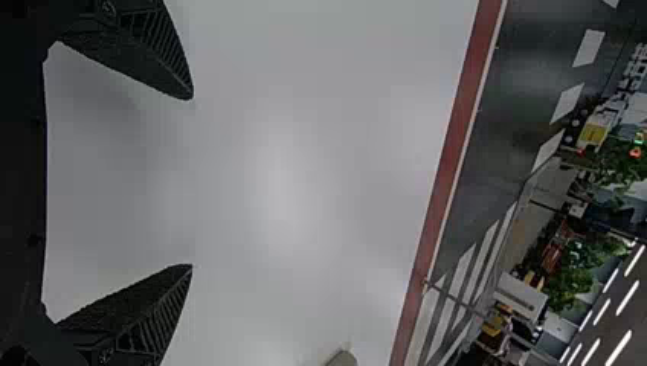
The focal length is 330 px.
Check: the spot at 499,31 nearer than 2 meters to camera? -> Nope.
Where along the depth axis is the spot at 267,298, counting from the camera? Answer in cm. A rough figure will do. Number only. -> 37
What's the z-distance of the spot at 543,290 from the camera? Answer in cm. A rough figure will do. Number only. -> 834
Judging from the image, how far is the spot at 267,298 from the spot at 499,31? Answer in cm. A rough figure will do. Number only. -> 294
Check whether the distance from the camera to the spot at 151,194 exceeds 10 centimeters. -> Yep.
